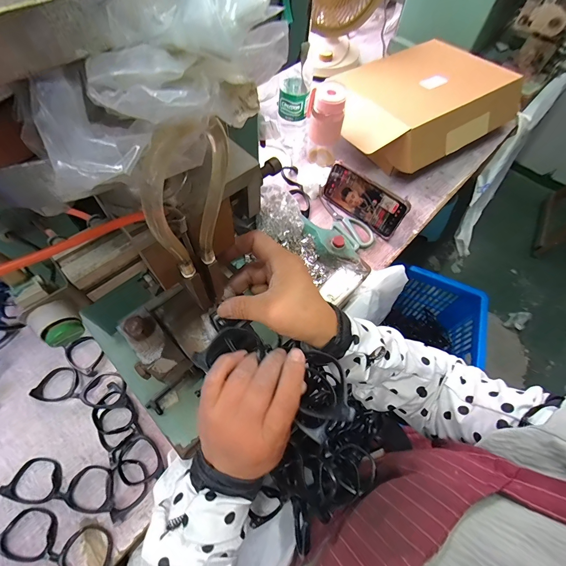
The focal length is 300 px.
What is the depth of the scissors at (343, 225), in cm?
59.1
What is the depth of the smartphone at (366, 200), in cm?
57.4
